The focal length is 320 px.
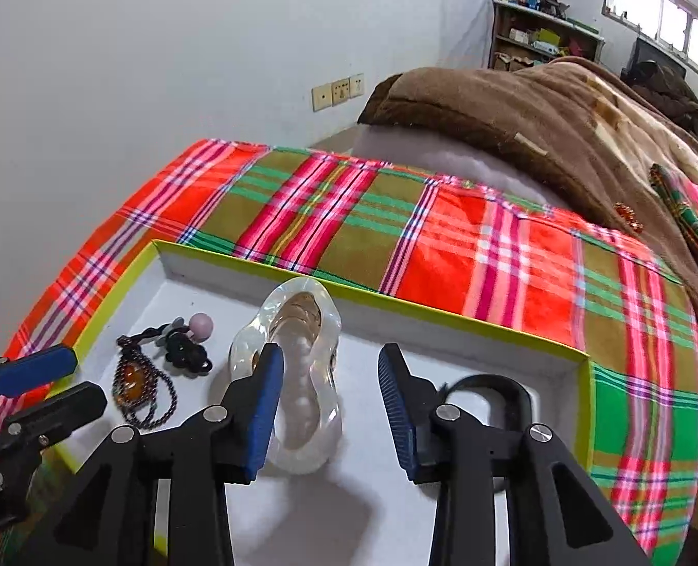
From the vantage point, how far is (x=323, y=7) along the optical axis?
27.80 inches

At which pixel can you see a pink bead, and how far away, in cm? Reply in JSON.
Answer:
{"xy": [200, 326], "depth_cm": 16.5}

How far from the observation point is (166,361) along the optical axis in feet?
0.538

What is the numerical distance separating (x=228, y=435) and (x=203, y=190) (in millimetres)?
240

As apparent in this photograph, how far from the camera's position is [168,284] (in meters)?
0.200

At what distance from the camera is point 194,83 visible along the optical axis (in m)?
0.624

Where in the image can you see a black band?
[511, 387]

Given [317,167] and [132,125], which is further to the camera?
[132,125]

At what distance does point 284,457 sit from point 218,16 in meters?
0.907

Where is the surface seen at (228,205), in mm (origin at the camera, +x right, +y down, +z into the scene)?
(-97, -63, 239)

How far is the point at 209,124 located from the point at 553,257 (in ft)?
2.837

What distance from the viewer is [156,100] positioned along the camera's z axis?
580mm

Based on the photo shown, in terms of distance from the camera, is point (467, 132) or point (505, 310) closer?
point (505, 310)

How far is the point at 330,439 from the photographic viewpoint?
0.111 meters

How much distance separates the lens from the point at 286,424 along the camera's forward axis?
0.146 m

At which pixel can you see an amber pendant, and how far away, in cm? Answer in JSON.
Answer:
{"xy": [138, 384], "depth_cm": 14.8}

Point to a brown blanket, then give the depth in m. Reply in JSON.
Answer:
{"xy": [562, 125], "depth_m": 0.317}

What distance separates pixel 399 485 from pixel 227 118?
0.928 m

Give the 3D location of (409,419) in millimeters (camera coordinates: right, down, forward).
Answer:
(16, 37, 78)

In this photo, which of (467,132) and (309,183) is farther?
(467,132)

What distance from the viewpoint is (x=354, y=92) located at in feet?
3.390
